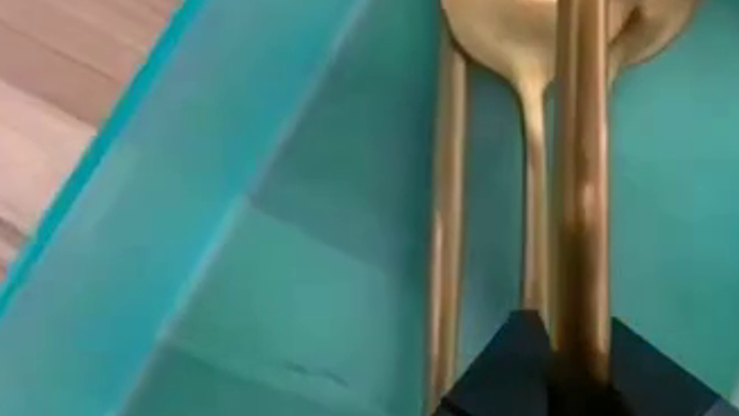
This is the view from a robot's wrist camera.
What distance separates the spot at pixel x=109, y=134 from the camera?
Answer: 14.4cm
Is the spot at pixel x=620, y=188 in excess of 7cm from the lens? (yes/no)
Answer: yes
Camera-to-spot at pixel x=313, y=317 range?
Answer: 14.4cm
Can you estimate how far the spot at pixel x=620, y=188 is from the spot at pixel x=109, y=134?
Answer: 10.0cm
